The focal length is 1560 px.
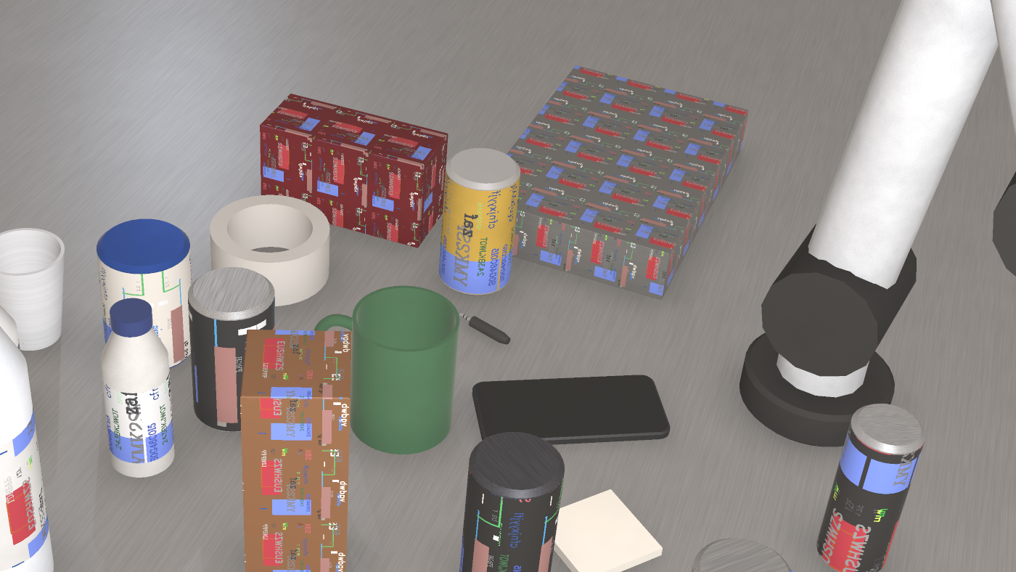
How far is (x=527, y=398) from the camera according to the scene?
1.297m

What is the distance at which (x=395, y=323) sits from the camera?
126.4cm

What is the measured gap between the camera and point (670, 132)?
5.171ft

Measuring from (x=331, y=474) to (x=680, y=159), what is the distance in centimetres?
63.2

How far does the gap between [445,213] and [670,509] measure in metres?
0.345

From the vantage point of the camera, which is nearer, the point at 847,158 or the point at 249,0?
the point at 847,158

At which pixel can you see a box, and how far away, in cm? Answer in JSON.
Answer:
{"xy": [355, 168], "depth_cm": 144.2}

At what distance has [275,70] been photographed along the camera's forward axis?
171.9 centimetres

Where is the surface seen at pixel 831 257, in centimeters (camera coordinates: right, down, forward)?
(25.2, -2.2, 121.6)

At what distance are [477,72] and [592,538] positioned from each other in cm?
72.7

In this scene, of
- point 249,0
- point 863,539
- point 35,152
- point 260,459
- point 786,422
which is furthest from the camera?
point 249,0

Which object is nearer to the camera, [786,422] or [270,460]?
[270,460]

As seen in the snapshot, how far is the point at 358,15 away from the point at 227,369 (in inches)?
29.29

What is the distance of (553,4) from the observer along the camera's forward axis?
1.903 meters

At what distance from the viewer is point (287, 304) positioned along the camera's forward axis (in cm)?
138.5

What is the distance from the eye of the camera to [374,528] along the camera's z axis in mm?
1176

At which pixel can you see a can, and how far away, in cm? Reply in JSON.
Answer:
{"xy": [223, 339], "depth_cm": 118.5}

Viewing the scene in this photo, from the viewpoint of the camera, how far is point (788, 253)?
1.513m

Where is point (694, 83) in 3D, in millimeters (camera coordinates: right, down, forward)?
(212, -230, 1771)
